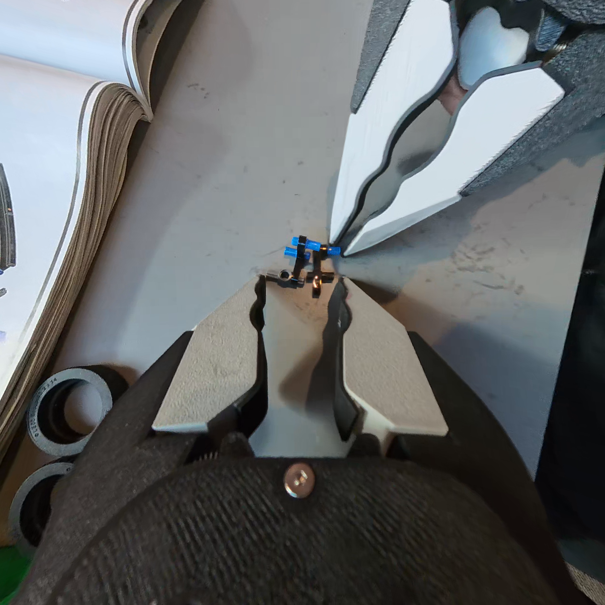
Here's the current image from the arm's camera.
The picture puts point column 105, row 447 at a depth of 5.9 centimeters.
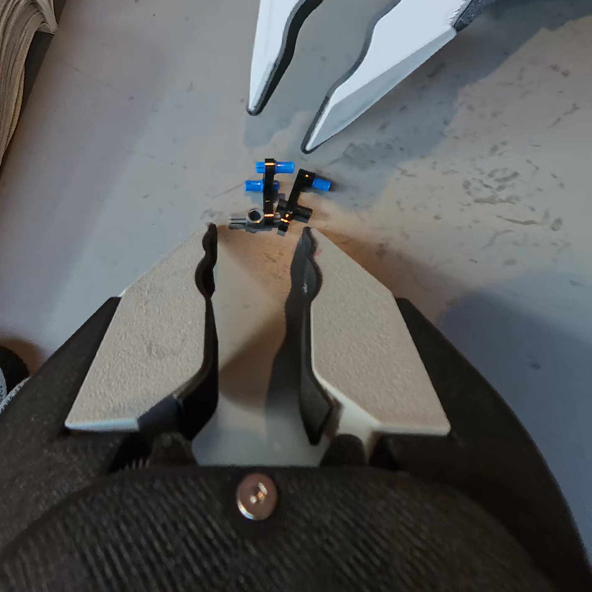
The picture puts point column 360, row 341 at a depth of 8.4 centimeters.
